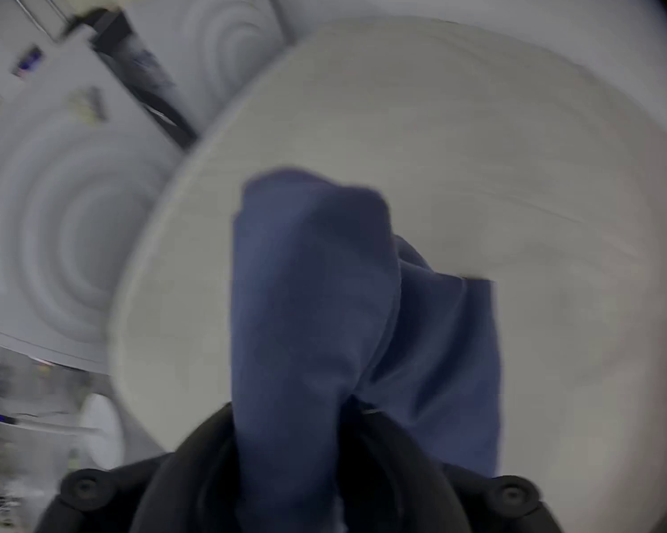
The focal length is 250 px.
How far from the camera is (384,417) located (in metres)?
0.079

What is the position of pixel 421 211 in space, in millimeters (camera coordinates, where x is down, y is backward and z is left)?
(-55, -239, -87)

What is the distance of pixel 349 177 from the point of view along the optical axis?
0.273m

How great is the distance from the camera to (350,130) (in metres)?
0.305

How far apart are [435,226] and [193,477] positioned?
0.247 metres

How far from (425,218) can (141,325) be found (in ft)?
1.207

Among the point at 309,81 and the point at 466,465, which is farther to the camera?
the point at 309,81

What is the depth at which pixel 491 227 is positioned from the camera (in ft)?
0.713

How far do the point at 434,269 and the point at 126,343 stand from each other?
1.314 feet

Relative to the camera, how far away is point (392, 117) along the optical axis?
0.301 metres

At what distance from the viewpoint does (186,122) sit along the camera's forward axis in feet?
1.741

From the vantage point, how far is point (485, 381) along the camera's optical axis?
16.1cm

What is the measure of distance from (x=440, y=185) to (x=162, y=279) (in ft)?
1.156

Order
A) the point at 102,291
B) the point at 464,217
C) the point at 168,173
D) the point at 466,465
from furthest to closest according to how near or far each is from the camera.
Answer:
the point at 168,173 > the point at 102,291 > the point at 464,217 > the point at 466,465

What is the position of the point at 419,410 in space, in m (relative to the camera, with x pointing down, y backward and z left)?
(0.100, -0.156, -0.064)

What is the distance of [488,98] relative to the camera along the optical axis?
0.964 ft

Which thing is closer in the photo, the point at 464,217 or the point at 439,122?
the point at 464,217

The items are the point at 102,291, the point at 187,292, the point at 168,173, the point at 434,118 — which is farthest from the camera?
the point at 168,173

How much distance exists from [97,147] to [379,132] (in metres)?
0.501

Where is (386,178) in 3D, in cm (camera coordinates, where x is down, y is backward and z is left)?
(-9.5, -26.2, -5.9)

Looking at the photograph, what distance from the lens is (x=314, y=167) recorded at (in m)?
0.289

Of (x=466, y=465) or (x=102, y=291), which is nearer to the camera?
(x=466, y=465)

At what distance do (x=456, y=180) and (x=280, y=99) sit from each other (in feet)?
1.066
